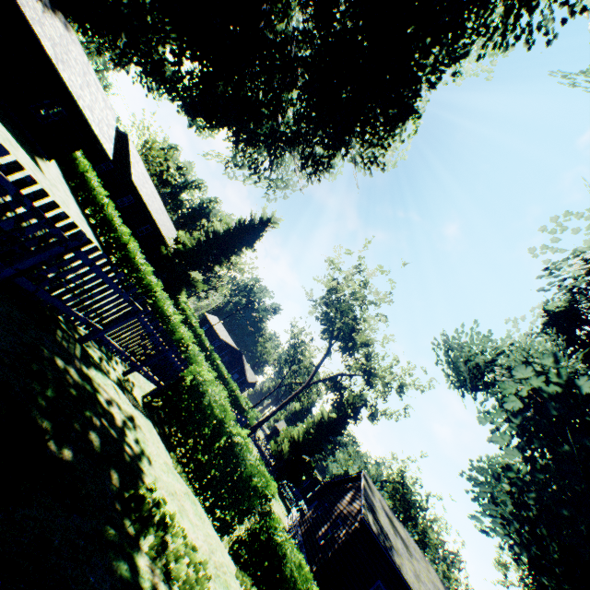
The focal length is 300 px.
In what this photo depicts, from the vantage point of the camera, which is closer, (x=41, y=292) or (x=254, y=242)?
(x=41, y=292)

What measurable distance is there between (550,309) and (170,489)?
618 inches

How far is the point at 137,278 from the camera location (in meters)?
19.9

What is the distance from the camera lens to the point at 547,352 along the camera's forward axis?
11344 millimetres

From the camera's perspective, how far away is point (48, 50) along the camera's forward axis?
1570 centimetres

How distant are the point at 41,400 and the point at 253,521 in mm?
15084

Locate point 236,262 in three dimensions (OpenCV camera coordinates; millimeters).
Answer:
(-15156, -8473, 76375)

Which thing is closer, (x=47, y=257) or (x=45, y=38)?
(x=47, y=257)

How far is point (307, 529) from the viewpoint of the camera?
19.7m

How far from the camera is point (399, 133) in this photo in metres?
16.0

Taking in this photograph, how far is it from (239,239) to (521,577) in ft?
131

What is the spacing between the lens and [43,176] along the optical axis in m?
16.0

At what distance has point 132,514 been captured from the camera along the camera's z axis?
3029mm

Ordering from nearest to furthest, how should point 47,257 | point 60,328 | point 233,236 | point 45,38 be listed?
point 47,257, point 60,328, point 45,38, point 233,236

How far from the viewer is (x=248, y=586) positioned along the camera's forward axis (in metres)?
5.07

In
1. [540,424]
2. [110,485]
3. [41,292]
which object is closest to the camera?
[110,485]

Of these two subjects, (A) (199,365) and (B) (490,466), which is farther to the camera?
(B) (490,466)

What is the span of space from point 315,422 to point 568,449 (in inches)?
1348

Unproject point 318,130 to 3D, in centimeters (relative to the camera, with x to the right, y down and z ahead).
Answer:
(113, -792, 1420)

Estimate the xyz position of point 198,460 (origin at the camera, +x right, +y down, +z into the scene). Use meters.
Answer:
(-2.96, 5.09, 9.07)

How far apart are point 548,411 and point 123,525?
11527 millimetres

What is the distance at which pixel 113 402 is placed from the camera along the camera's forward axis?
5141 millimetres

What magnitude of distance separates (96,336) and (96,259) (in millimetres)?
2124
